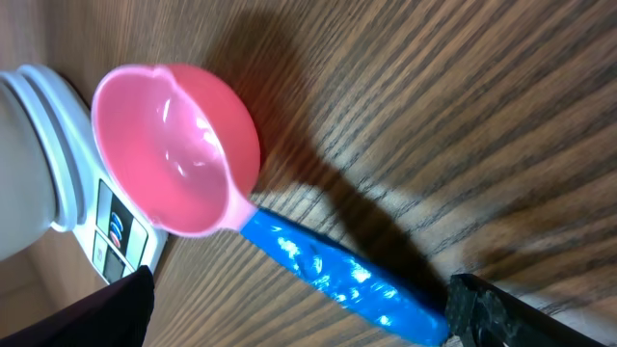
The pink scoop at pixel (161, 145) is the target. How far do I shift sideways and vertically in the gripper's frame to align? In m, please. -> Move 0.067 meters left and 0.023 meters up.
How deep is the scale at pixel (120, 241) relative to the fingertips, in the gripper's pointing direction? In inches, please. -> Approx. 4.9 inches.
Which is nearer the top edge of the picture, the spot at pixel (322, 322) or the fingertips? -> The fingertips are nearer the top of the picture than the spot at pixel (322, 322).
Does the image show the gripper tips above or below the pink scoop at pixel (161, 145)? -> The gripper tips appear below the pink scoop at pixel (161, 145) in the image.
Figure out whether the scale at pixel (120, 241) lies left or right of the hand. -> For the scale at pixel (120, 241), it's left.
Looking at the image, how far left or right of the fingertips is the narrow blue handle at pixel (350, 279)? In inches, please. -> Just about 0.6 inches right.
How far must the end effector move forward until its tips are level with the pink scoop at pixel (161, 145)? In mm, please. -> 65 millimeters more.
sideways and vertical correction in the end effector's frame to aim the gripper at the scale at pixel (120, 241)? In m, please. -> Move the gripper 0.144 meters left and 0.077 meters down.
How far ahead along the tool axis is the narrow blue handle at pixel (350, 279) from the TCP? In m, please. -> It's 0.011 meters.
